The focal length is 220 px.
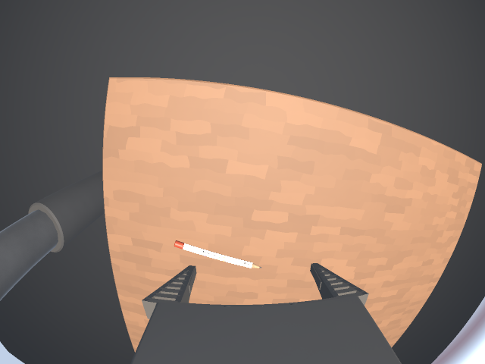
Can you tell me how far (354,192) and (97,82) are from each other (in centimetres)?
112.7

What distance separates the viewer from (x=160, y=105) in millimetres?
238

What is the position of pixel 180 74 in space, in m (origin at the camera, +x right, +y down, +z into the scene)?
(-0.267, -0.466, 0.857)

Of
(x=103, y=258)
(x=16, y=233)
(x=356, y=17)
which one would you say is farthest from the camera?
(x=103, y=258)

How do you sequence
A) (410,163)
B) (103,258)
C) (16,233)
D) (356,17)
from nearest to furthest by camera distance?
(16,233) → (410,163) → (356,17) → (103,258)

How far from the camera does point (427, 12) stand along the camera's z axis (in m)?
0.761

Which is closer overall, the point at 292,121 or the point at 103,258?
the point at 292,121

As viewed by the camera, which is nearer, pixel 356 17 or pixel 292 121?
pixel 292 121

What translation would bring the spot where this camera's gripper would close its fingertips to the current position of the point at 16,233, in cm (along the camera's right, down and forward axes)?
(-30.5, 0.3, 2.2)

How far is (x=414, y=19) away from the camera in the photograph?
784mm

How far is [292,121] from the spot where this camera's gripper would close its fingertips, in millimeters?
175

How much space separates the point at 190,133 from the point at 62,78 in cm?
114.8

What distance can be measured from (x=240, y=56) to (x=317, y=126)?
76.6 cm

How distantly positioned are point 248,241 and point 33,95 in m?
1.432

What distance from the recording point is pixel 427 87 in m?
0.901

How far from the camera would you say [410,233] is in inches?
12.14

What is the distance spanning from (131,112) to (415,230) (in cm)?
48.1

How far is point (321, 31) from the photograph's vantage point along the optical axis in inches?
32.47

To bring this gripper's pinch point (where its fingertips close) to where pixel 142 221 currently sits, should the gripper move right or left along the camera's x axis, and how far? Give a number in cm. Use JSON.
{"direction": "left", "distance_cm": 14.4}

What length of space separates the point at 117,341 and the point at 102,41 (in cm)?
211.1

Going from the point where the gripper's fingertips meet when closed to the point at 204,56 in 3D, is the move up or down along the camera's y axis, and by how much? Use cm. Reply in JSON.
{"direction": "up", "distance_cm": 60.4}

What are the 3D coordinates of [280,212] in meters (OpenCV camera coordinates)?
(0.048, 0.039, 0.281)

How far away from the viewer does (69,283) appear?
1.137 m

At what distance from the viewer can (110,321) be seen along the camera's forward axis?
48.76 inches

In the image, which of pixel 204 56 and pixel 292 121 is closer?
pixel 292 121

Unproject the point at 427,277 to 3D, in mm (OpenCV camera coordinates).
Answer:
(419, 216, 349)

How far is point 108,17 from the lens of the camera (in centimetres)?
74.3
